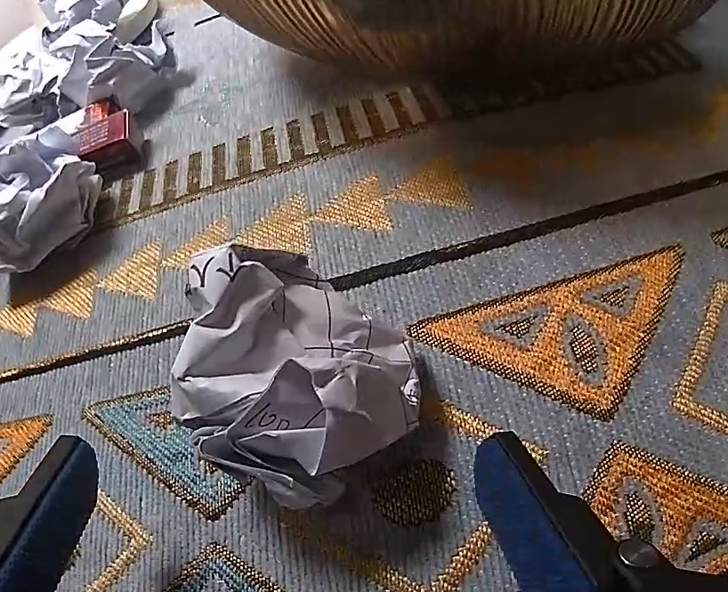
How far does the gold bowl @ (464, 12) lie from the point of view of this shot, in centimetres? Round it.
13 cm or so.
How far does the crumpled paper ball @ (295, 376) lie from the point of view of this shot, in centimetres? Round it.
11 cm or so.
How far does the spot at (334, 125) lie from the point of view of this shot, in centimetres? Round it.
21 cm or so.
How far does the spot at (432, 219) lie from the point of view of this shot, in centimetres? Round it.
17 cm or so.
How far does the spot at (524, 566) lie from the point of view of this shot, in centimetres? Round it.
9 cm or so.
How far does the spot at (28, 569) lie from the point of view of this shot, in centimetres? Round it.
7 cm or so.
